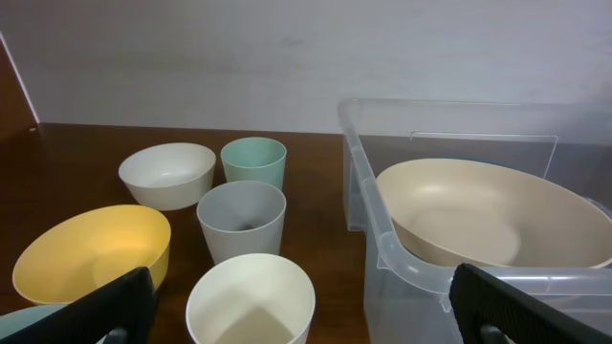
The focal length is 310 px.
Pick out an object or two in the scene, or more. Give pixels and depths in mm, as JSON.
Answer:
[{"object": "white cup", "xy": [251, 295], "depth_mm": 231}]

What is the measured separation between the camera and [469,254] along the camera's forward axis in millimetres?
307

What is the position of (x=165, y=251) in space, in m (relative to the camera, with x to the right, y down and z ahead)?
(-0.125, 0.070, 0.273)

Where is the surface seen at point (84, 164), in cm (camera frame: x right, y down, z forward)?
(-36.2, -1.3, 50.0)

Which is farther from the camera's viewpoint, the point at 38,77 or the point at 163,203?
the point at 38,77

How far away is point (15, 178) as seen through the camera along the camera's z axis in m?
0.461

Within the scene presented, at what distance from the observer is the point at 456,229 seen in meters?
0.341

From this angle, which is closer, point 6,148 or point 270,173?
point 270,173

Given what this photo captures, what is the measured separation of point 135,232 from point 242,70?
364 millimetres

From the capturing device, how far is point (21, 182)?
449mm

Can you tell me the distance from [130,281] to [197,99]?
58.1 centimetres

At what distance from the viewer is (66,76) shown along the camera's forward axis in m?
0.598

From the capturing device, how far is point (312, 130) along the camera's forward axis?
0.635 m

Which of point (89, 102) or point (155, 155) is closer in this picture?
point (155, 155)

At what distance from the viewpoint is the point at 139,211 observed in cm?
32.4

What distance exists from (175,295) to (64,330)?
254 mm

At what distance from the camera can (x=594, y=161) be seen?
410mm

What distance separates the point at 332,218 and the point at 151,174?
10.27 inches
